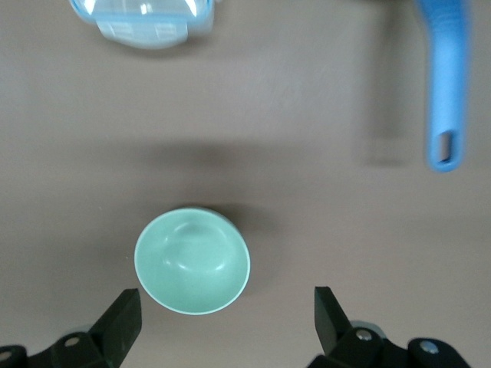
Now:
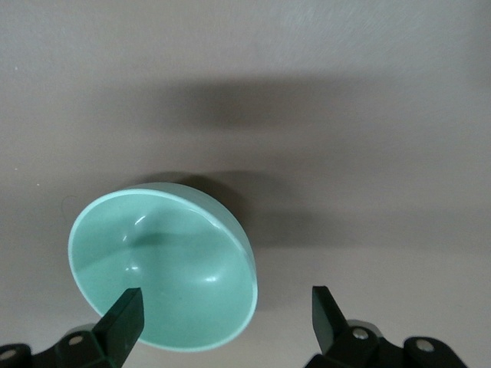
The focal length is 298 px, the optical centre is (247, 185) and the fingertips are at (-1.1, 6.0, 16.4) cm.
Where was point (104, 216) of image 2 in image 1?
[156, 227]
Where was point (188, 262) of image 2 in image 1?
[204, 257]
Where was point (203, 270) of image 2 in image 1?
[213, 263]
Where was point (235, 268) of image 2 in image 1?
[234, 260]
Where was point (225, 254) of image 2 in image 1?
[229, 252]
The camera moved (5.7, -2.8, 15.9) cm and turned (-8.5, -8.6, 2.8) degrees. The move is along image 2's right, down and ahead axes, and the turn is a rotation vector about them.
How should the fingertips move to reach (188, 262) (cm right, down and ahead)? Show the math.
In image 1: (204, 257)
Lens distortion: small
With the camera's turn undone = (204, 257) rotated by (8.5, 8.6, -2.8) degrees = (252, 212)
Parallax in x = 252 − 188 = 64 px
Pixels from centre = 252 − 247 = 5 px
Depth = (focal length × move right − pixels from centre × move ahead) ÷ parallax = (298 × 5.7 − 5 × 15.9) ÷ 64 = (1698.6 − 79.5) ÷ 64 = 1619.1 ÷ 64 = 25.3 cm
Right of the camera = (x − centre x) × depth ÷ focal length = (188 − 247) × 25.3 ÷ 298 = -5.0 cm
Down from the camera = (y − centre y) × depth ÷ focal length = (262 − 185) × 25.3 ÷ 298 = 6.5 cm
Offset = (right, down, depth) − fingertips = (-5.0, 6.5, 25.3) − (-1.1, 6.0, 16.4) = (-3.9, 0.5, 8.9) cm
Would closing now pinch that exact spot? no
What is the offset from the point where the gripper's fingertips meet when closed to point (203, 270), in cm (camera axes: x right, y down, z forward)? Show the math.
In image 1: (213, 263)
Lens distortion: small
With the camera's turn undone = (213, 263) rotated by (8.5, 8.6, -2.8) degrees = (261, 217)
Parallax in x = 261 − 203 = 58 px
Pixels from centre = 261 − 247 = 14 px
Depth = (focal length × move right − pixels from centre × move ahead) ÷ parallax = (298 × 5.7 − 14 × 15.9) ÷ 58 = (1698.6 − 222.6) ÷ 58 = 1476 ÷ 58 = 25.4 cm
Right of the camera = (x − centre x) × depth ÷ focal length = (203 − 247) × 25.4 ÷ 298 = -3.8 cm
Down from the camera = (y − centre y) × depth ÷ focal length = (270 − 185) × 25.4 ÷ 298 = 7.2 cm
Offset = (right, down, depth) − fingertips = (-3.8, 7.2, 25.4) − (-1.1, 6.0, 16.4) = (-2.7, 1.2, 9.0) cm
Would closing now pinch that exact spot? no
